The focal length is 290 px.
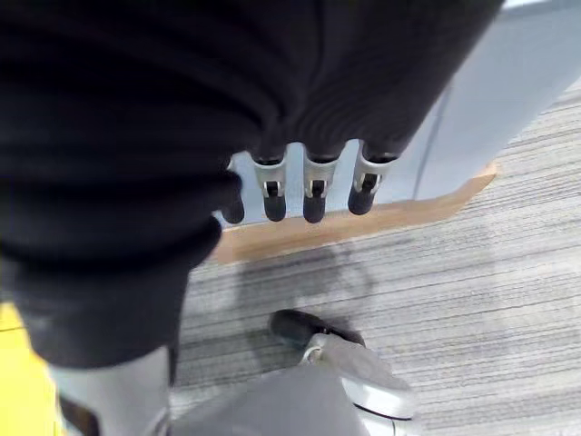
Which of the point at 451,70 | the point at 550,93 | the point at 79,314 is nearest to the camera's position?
the point at 79,314

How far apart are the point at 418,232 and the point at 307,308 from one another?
0.846ft

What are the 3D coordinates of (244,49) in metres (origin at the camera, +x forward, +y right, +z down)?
(0.056, -0.006, -0.036)

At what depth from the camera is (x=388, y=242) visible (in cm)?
55.0

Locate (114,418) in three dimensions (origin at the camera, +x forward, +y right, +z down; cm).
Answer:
(9.2, -5.2, 6.0)

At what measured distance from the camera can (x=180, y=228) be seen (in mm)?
67

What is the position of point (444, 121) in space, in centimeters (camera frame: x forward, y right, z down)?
(21.7, 12.7, -8.4)

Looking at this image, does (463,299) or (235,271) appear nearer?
(463,299)

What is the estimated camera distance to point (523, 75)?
0.173 metres

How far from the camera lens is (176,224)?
0.066m

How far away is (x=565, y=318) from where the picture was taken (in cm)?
45.7

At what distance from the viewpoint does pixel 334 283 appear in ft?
1.837

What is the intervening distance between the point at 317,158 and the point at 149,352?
99 millimetres

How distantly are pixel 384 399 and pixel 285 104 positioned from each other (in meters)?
0.311

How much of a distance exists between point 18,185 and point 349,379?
1.027 ft

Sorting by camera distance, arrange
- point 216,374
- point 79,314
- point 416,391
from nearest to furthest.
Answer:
point 79,314 < point 416,391 < point 216,374

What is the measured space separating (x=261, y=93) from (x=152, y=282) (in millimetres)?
50

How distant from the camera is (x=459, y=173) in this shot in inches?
12.66

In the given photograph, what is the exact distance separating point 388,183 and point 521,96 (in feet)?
0.480

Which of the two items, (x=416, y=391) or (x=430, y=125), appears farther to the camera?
(x=416, y=391)

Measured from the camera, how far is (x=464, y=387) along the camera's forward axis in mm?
470

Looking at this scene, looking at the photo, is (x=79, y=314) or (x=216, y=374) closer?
(x=79, y=314)

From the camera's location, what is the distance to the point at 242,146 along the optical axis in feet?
0.238
